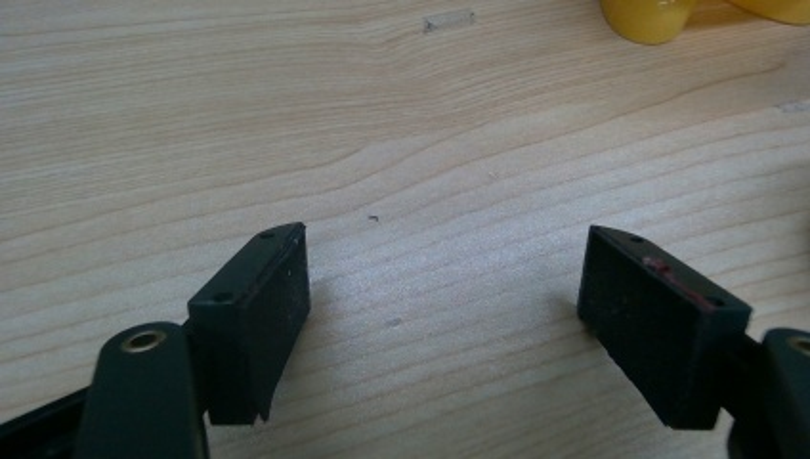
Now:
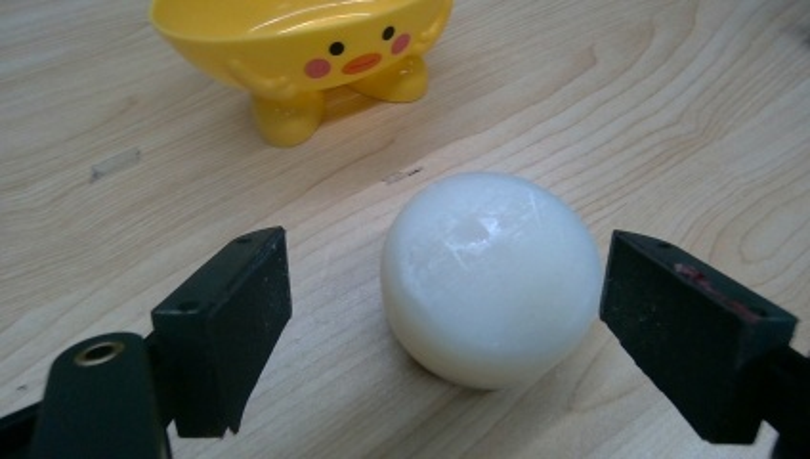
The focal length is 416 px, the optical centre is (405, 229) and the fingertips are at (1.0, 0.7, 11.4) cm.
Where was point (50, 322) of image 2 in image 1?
[395, 160]
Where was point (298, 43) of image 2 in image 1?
out of view
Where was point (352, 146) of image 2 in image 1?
[728, 60]
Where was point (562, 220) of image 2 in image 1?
out of view
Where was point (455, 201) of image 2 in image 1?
out of view
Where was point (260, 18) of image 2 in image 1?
out of view
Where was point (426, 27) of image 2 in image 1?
out of view
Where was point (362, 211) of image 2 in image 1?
[753, 134]
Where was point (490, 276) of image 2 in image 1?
out of view
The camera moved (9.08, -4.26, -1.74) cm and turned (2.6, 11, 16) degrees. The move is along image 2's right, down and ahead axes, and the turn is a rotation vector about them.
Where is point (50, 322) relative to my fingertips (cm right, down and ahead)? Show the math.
Same point in image 1: (395, 160)
Lens distortion: small
Corrected for the turn = (395, 160) rotated by (-2.6, -11, -16) degrees = (298, 194)
Disparity in x = 298 − 50 = 248 px
Pixels from centre = 298 − 405 = -107 px
Depth = (focal length × move right − pixels from centre × move ahead) ÷ disparity = (416 × 9.08 − (-107) × (-1.74)) ÷ 248 = (3777.28 − 186.18) ÷ 248 = 3591.1 ÷ 248 = 14.5 cm
Right of the camera = (x − centre x) × depth ÷ focal length = (50 − 405) × 14.5 ÷ 416 = -12.4 cm
Down from the camera = (y − centre y) × depth ÷ focal length = (322 − 229) × 14.5 ÷ 416 = 3.2 cm
From the fingertips = (right, down, depth) − fingertips = (-12.4, 3.2, 14.5) − (1.0, 0.7, 11.4) = (-13.4, 2.5, 3.1) cm
Between the fingers? no
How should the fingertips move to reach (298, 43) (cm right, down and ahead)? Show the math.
Same point in image 1: out of view, so can't triangulate
Depth ≈ 14.2 cm
Right of the camera = (x − centre x) × depth ÷ focal length = (298 − 405) × 14.2 ÷ 416 = -3.7 cm
Down from the camera = (y − centre y) × depth ÷ focal length = (43 − 229) × 14.2 ÷ 416 = -6.3 cm
From the fingertips = (right, down, depth) − fingertips = (-3.7, -6.3, 14.2) − (1.0, 0.7, 11.4) = (-4.7, -7.0, 2.8) cm
Between the fingers? no
